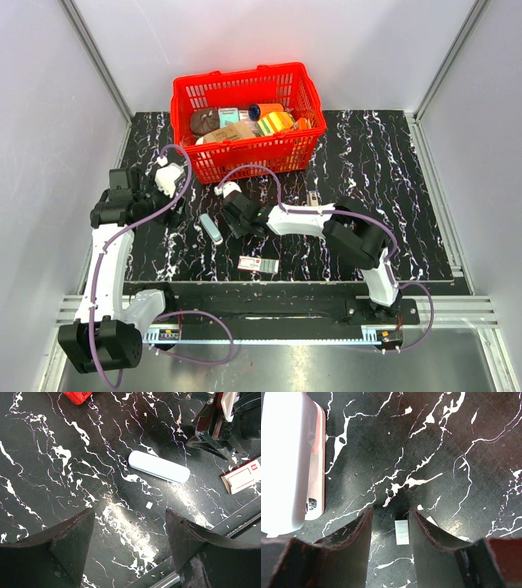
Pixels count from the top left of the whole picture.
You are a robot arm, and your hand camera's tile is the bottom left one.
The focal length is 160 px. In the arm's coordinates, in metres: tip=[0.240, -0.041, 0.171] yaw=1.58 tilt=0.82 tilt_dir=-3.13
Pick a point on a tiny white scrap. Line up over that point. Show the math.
Tiny white scrap: at (150, 505)
Where the gripper would land: (130, 497)
Offset right in the picture ≈ 0.039 m
Offset up in the picture ≈ -0.015 m
Picture right, in the arm's axes = (cos(yaw), sin(yaw)) = (cos(1.58), sin(1.58)) = (-0.009, 1.000)
Picture up, in the arm's axes = (-sin(yaw), cos(yaw)) = (-1.000, -0.009)
Move = offset right · picture right + offset up · picture up = 0.039 · (-0.009, 1.000) + (-0.015) · (-1.000, -0.009) = (0.015, 0.039) m
New position = tip + move = (0.240, -0.041) + (0.015, 0.039) = (0.255, -0.002) m
Distance to move = √(0.015² + 0.039²) = 0.042 m
Already lined up (within 0.02 m)? 0.042 ≥ 0.02, so no
